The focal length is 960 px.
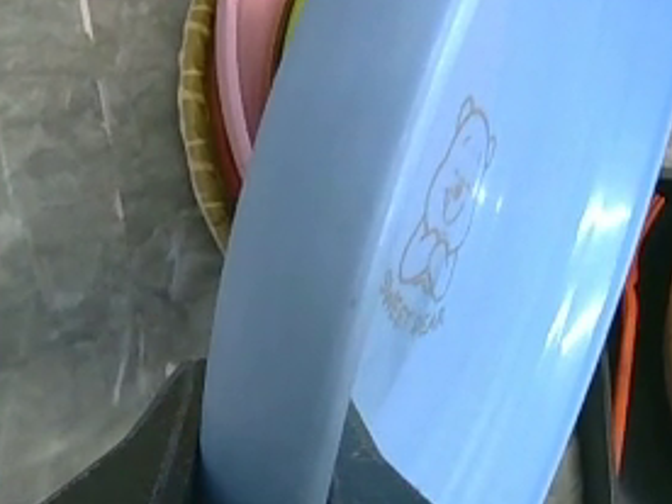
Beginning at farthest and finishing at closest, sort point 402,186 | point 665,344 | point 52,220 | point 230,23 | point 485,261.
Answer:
point 665,344, point 52,220, point 230,23, point 485,261, point 402,186

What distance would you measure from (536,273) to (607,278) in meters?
0.030

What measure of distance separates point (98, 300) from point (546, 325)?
0.454ft

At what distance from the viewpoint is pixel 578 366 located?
9.92 inches

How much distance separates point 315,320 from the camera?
9.0cm

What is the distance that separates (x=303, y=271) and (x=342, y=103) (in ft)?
0.053

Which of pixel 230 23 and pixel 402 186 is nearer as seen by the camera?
pixel 402 186

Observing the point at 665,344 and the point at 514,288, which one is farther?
the point at 665,344

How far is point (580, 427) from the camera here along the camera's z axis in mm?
450

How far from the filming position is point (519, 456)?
0.238 m

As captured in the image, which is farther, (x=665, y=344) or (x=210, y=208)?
(x=665, y=344)

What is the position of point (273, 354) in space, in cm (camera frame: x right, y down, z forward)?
(-0.6, 1.0, 9.3)

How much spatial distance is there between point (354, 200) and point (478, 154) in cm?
10.7

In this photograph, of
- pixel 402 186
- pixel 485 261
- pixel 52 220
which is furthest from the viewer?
pixel 52 220

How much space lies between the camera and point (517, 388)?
239mm

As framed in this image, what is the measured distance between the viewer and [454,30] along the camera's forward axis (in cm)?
8.7

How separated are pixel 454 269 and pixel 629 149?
79 millimetres

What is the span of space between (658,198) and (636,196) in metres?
0.254

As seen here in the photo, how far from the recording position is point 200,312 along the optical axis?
12.70 inches

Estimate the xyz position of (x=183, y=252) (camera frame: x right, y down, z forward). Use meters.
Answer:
(-0.051, 0.000, 0.320)

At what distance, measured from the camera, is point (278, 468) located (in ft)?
0.305

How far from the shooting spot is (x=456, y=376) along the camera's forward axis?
0.212m

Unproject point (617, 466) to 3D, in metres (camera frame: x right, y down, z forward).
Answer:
(0.135, 0.103, 0.459)
